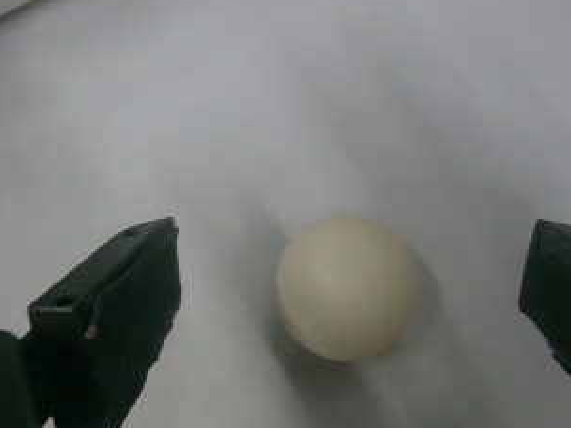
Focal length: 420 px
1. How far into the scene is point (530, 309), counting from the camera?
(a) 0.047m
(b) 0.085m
b
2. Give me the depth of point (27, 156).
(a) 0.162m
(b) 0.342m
a
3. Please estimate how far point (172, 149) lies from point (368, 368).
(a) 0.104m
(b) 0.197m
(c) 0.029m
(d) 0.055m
a
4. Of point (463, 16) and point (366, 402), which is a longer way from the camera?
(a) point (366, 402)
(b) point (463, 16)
b
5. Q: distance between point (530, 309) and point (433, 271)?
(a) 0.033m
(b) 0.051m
b
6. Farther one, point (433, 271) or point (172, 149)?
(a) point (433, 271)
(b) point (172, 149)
b
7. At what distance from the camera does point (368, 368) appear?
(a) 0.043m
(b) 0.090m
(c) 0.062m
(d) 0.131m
d
